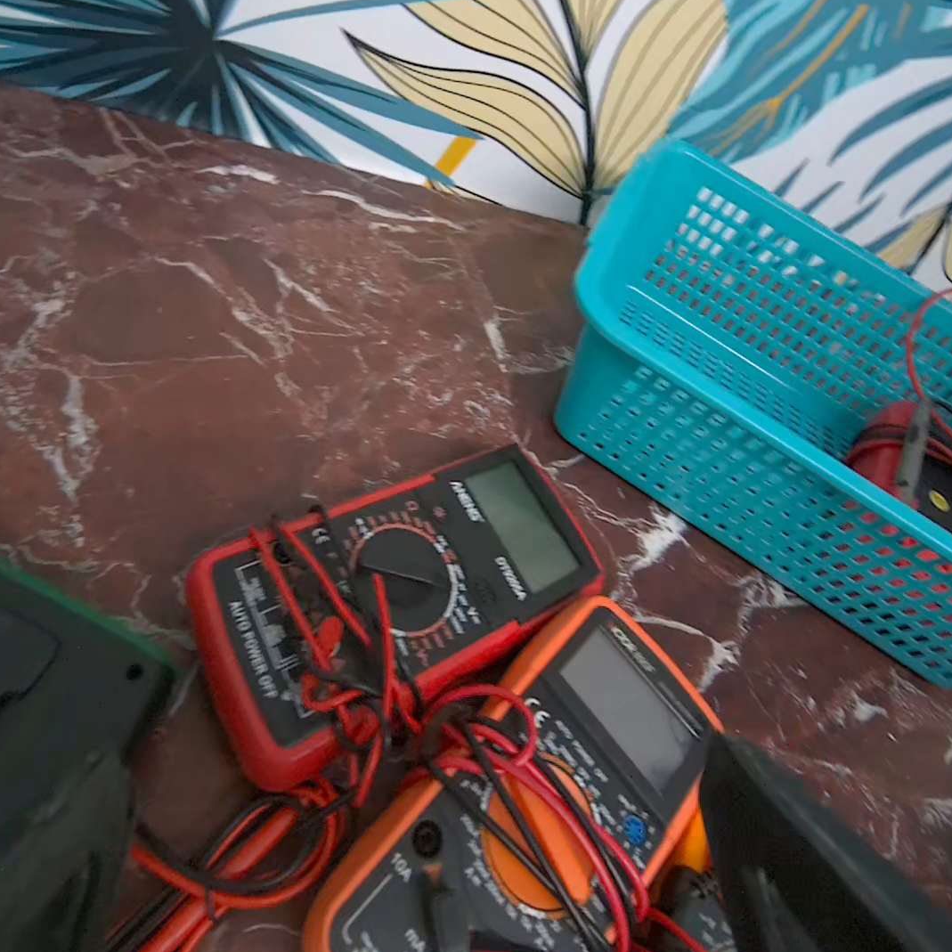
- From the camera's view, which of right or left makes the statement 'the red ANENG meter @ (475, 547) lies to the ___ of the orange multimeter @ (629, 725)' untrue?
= right
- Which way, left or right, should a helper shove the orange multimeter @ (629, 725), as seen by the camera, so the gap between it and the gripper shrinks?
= left
